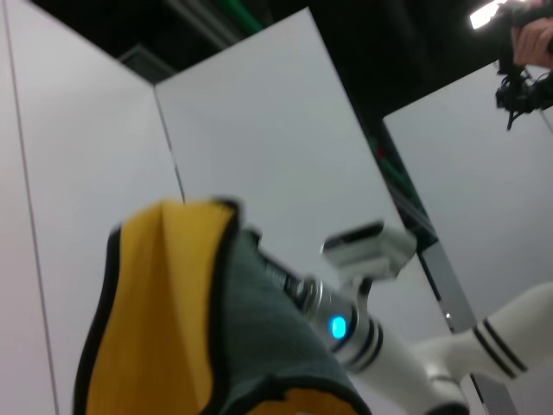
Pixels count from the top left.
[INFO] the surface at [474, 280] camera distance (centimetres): 122.5
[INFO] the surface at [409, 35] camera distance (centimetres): 385.7
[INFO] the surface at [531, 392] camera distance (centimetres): 113.9
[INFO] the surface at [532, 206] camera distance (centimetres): 124.1
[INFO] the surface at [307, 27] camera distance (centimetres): 105.1
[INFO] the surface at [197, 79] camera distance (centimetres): 111.2
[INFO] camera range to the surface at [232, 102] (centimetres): 105.9
